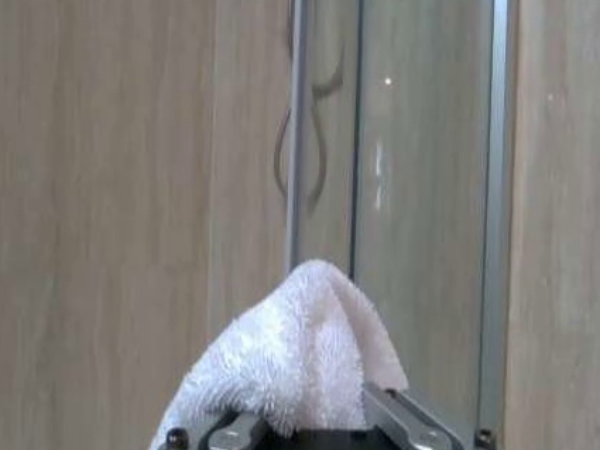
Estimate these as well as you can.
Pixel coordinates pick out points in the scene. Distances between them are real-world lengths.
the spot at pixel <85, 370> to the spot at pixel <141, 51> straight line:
60 centimetres
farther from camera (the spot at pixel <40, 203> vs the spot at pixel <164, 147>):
The spot at pixel <164, 147>
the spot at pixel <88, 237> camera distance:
108 centimetres
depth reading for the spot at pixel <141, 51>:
116 centimetres
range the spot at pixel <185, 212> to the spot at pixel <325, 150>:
44 centimetres
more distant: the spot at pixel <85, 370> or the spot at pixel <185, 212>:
The spot at pixel <185, 212>
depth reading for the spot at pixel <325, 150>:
103 centimetres
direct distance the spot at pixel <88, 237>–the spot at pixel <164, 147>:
26 centimetres
